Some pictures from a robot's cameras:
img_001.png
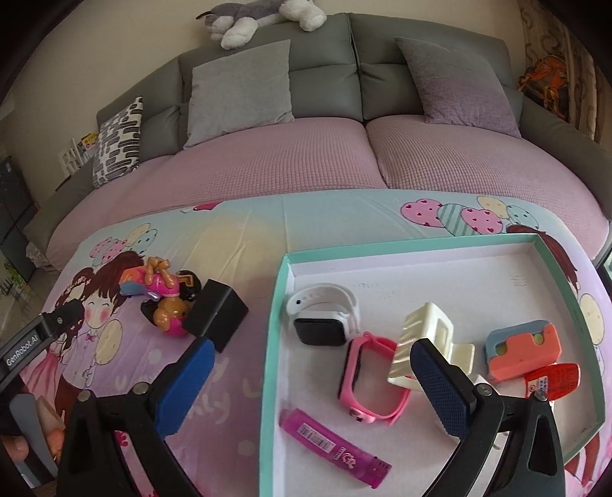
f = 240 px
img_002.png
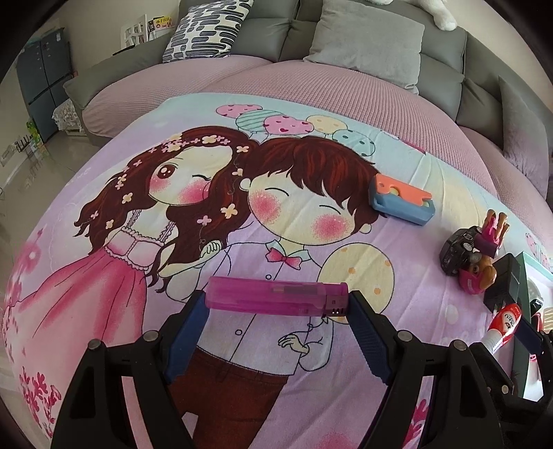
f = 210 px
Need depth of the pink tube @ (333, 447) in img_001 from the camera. About 4.6 inches.
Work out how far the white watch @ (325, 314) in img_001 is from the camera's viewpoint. About 6.2 inches.
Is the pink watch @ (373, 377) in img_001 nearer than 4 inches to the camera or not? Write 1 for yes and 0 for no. 0
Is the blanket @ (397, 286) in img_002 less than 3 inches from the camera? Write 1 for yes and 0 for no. 0
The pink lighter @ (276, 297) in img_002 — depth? About 4.3 inches.
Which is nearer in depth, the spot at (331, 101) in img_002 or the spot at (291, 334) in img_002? The spot at (291, 334) in img_002.
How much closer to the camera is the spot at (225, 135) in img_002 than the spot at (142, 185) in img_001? 13.0 inches.
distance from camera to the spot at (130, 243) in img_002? About 5.8 inches.
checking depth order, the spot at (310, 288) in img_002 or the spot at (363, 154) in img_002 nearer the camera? The spot at (310, 288) in img_002.
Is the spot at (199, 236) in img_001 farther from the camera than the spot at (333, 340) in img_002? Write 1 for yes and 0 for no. 1
